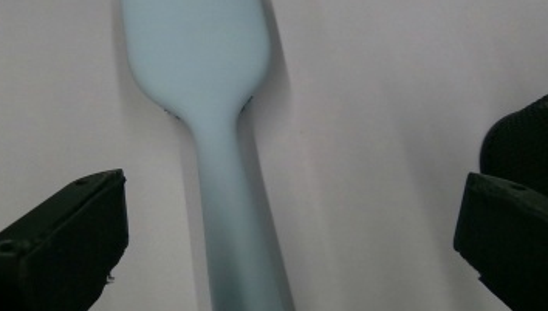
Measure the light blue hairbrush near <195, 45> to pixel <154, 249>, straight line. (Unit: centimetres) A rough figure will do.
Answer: 10 centimetres
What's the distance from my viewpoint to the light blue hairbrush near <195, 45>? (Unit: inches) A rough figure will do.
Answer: 6 inches
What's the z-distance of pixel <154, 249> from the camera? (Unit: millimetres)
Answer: 164 millimetres
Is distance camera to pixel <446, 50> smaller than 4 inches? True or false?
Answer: False
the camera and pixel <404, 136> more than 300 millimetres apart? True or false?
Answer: False
